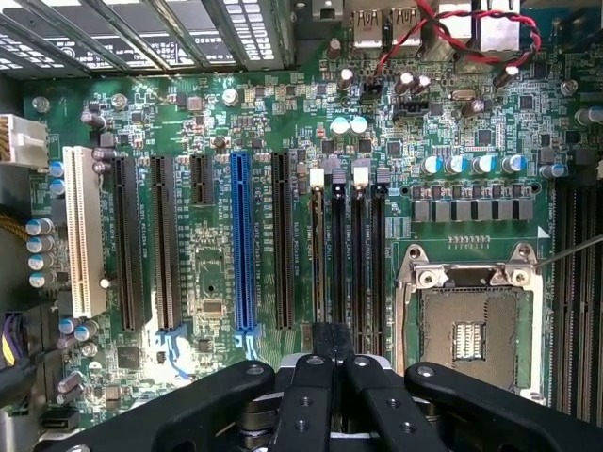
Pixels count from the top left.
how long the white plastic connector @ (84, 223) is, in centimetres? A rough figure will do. About 9 cm.
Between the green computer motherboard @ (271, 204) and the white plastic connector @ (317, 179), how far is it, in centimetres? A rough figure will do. ~3 cm
